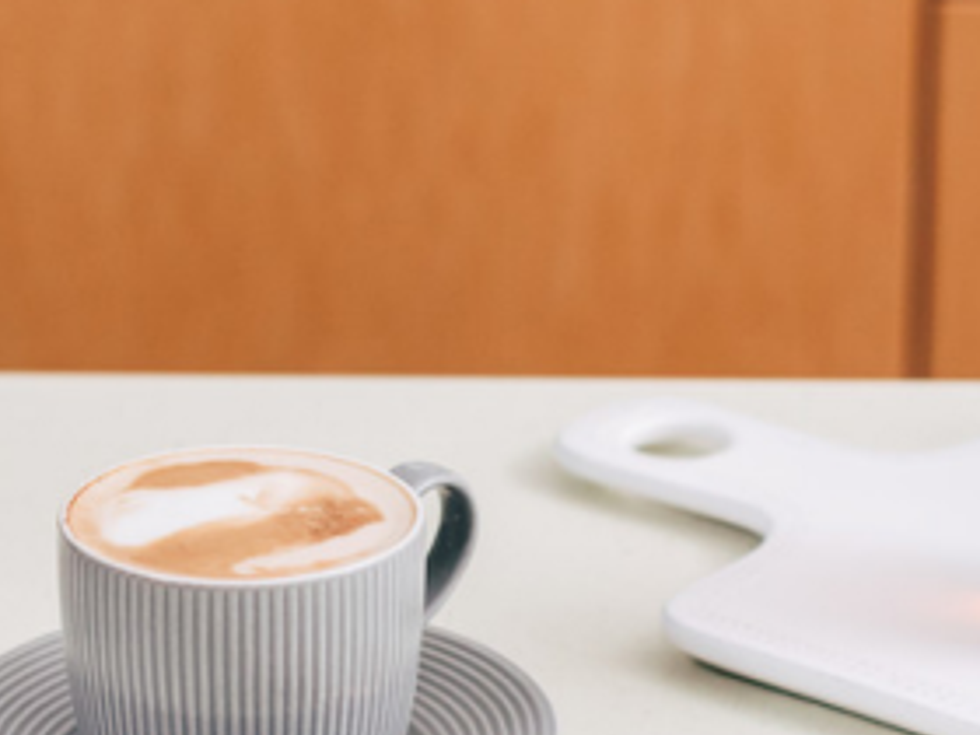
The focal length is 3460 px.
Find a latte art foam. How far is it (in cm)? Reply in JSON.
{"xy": [239, 512], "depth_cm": 79.9}
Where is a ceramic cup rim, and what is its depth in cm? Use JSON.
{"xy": [243, 582], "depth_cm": 75.8}
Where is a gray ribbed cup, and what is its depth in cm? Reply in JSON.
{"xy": [253, 684], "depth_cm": 76.6}
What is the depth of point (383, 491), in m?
0.814
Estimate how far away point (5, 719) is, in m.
0.835
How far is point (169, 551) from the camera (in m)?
0.779
